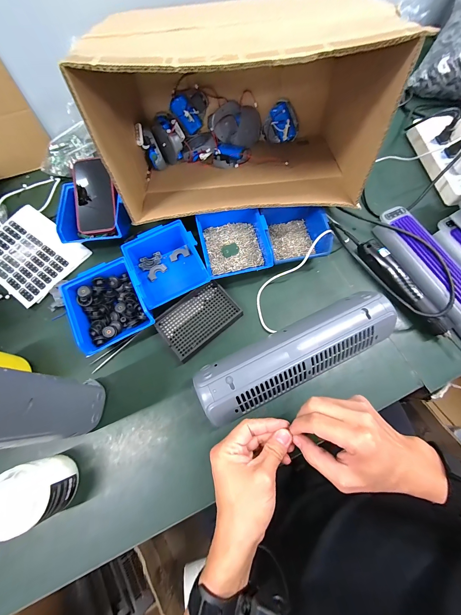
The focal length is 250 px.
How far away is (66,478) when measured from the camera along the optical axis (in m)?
0.345

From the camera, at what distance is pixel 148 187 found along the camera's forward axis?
1.734ft

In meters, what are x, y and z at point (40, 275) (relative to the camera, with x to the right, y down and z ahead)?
(-0.383, -0.065, 0.500)

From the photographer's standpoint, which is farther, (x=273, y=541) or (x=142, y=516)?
(x=273, y=541)

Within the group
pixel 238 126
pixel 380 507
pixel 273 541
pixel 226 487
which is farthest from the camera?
pixel 238 126

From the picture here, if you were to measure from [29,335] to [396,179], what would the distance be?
83.3 centimetres

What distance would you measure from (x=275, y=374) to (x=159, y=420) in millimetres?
211

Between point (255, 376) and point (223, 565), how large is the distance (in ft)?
0.616

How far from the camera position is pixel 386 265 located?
444mm

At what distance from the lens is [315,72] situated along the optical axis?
1.643 feet

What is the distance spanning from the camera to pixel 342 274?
475mm

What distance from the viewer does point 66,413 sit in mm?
341

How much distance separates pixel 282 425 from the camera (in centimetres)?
30.2

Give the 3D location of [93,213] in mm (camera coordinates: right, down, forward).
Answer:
(-566, -389, 1023)

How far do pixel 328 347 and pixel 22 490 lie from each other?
1.428ft

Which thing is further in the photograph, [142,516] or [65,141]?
[65,141]

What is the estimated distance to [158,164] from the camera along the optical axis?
53.1 centimetres

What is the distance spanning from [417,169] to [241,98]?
0.425m

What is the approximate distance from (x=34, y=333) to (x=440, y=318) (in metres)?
0.715

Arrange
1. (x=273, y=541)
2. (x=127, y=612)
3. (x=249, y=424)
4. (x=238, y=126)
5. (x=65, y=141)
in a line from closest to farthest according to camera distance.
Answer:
(x=249, y=424) < (x=273, y=541) < (x=238, y=126) < (x=65, y=141) < (x=127, y=612)

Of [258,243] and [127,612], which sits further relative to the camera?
[127,612]

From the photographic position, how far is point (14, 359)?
0.416 m

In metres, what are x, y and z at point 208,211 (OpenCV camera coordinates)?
(-0.040, -0.169, 0.438)
